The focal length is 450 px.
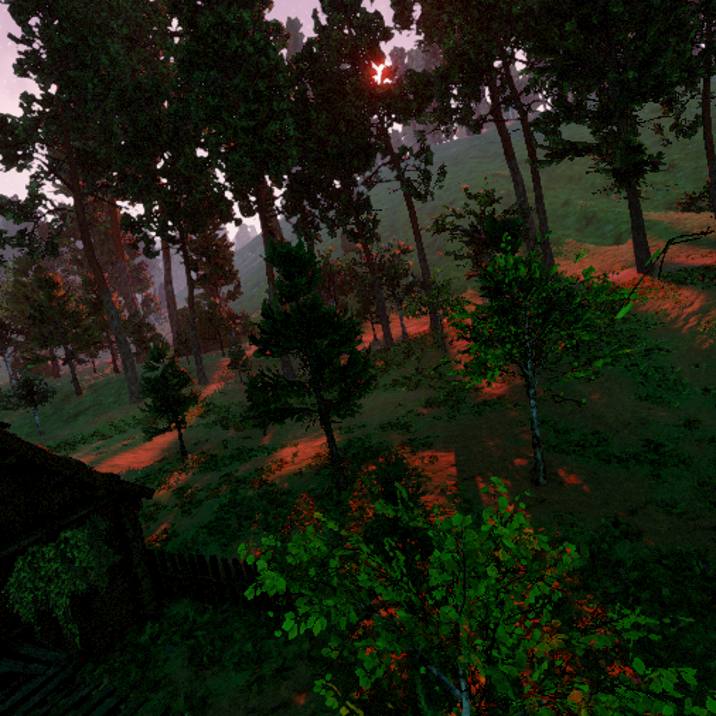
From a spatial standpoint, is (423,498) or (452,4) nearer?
(423,498)

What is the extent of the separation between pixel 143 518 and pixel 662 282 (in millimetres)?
30302

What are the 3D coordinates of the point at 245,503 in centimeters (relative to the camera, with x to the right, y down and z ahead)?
(-417, 534, 1747)

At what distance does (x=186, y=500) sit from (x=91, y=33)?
3693cm

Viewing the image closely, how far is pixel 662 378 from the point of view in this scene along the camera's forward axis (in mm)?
20389

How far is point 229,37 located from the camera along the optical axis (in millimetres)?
30167

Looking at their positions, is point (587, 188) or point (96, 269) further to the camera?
point (587, 188)

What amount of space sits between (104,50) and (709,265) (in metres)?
46.6

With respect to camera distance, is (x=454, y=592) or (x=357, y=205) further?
(x=357, y=205)

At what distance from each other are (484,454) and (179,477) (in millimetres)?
14374

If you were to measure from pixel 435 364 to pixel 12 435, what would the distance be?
23070 millimetres

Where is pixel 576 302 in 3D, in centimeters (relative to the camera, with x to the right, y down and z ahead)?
(626, -163, 1273)

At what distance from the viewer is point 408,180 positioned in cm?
3296

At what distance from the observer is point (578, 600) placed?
10302mm

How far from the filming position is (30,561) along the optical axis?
10938mm

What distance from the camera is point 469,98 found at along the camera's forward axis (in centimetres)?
3399

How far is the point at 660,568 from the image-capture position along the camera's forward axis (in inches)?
435

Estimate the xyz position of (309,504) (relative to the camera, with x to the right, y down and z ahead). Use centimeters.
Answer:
(-165, 497, 1607)

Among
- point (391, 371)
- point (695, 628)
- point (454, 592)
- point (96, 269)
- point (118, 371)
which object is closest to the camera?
point (454, 592)

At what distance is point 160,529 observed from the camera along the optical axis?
57.4 feet

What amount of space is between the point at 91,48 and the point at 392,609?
43.7 meters

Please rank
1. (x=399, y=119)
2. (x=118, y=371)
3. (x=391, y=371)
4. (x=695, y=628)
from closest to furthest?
1. (x=695, y=628)
2. (x=391, y=371)
3. (x=399, y=119)
4. (x=118, y=371)

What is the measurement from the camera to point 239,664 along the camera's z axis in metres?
10.5
